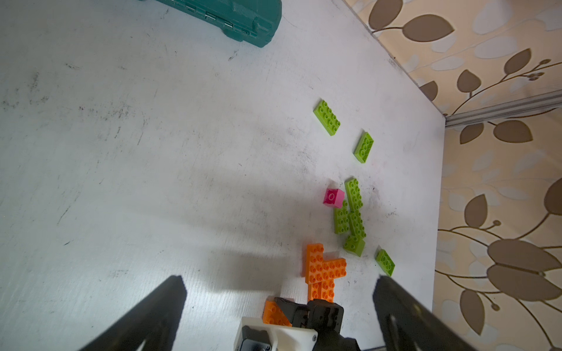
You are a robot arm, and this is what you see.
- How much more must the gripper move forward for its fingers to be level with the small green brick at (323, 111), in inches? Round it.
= 13
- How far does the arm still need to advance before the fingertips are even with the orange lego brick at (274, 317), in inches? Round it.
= 5
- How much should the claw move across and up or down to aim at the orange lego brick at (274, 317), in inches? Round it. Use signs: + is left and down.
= [+0, +10]
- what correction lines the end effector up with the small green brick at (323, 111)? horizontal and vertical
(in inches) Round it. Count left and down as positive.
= [-3, -1]
